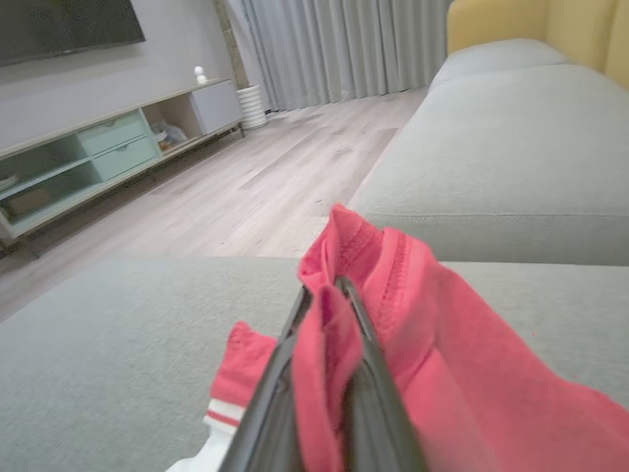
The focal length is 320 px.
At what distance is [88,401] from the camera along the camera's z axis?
0.248 meters

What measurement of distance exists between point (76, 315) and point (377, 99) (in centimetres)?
327.8

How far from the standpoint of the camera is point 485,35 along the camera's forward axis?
2244mm

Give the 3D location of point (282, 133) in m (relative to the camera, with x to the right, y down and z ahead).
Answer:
(-0.269, -0.870, 2.833)

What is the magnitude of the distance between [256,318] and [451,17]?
2.847 metres

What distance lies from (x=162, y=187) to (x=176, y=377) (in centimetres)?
221.5

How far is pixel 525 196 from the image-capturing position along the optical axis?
0.437 metres

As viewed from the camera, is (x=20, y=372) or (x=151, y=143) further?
(x=151, y=143)

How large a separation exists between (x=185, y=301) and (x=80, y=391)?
121 millimetres

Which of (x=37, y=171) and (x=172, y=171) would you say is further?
(x=172, y=171)

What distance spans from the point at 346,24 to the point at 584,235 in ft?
11.451

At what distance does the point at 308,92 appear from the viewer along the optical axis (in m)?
3.711

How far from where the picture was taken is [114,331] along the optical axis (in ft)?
1.072

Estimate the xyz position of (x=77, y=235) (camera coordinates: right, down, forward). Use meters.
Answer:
(-1.316, -0.005, 1.806)

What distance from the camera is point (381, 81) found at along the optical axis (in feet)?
11.032

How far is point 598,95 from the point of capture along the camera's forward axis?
0.712 meters

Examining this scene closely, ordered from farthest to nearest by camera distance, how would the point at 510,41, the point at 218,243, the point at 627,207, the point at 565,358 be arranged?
the point at 510,41, the point at 218,243, the point at 627,207, the point at 565,358

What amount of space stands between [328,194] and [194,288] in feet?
3.821

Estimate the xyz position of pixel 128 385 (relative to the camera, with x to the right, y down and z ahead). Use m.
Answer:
(-0.151, 0.121, 0.253)

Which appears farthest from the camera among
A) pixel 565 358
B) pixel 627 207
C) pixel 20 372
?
pixel 627 207

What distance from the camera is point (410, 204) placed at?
50.5cm

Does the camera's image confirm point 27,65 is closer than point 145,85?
Yes

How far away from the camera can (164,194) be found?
2.080 m
